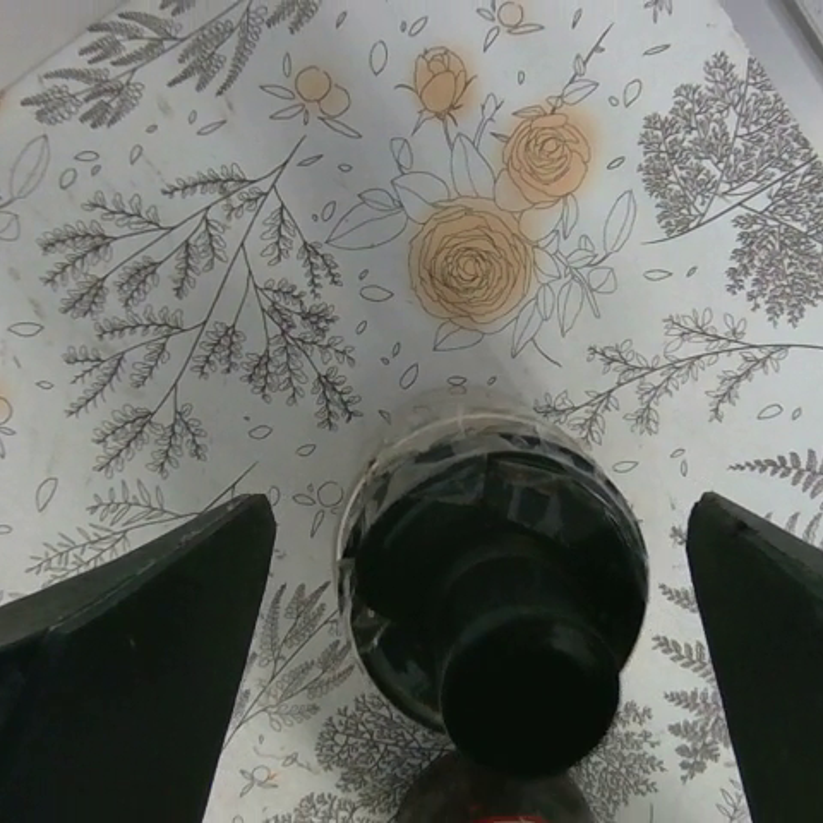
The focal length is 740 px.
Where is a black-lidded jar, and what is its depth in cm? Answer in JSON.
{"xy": [491, 561], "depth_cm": 12.3}
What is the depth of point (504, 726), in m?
0.106
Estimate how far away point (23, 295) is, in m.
0.222
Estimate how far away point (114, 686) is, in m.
0.088
